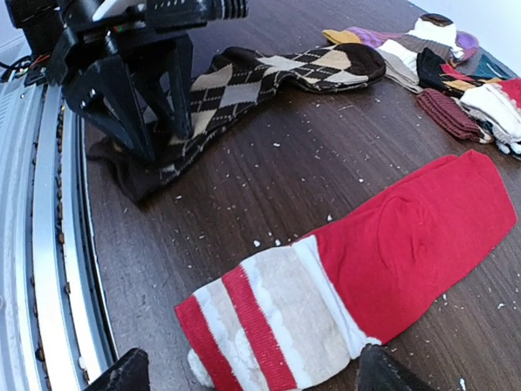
> If pixel rows were numbered from the bottom of the photo upward, which of the dark brown argyle sock located at (x=264, y=74) or the white-and-red striped cuff located at (x=264, y=318) would sit on a higher-numbered row?
the dark brown argyle sock
> In image coordinates where y increases downward, which object has the bigger y value: the dark brown argyle sock located at (x=264, y=74) or the white-and-red striped cuff located at (x=264, y=318)?
the white-and-red striped cuff
